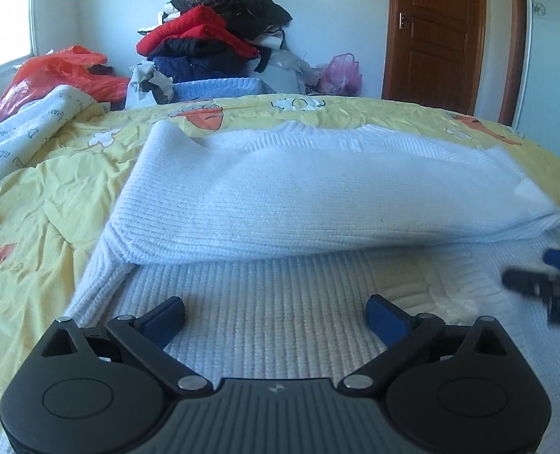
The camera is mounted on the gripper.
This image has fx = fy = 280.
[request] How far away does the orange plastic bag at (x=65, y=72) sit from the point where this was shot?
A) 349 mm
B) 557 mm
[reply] B
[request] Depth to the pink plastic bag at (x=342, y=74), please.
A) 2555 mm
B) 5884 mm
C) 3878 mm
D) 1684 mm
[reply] D
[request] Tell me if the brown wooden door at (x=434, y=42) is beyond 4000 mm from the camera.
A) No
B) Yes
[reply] A
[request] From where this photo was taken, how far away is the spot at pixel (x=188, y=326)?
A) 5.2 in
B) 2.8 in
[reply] A
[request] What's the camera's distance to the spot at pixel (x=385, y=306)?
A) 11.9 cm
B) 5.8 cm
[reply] A
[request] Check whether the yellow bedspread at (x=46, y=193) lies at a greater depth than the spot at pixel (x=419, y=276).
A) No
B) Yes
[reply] B
